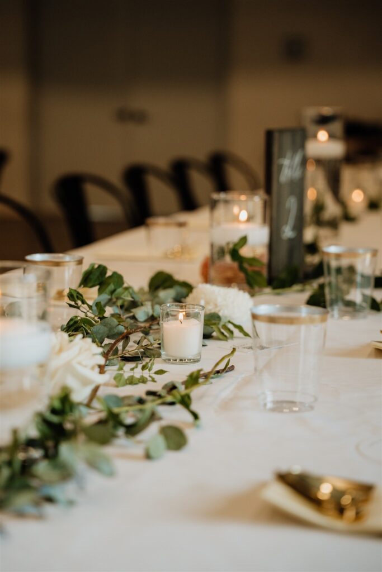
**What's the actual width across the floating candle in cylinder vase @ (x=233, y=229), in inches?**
2.9

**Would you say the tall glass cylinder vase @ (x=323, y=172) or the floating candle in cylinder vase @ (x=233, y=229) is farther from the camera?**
tall glass cylinder vase

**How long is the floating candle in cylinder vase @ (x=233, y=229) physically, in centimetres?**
11.8

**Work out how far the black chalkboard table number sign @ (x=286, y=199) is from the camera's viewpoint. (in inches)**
60.0

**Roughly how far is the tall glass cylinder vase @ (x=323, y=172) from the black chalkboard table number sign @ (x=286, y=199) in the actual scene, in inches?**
18.1

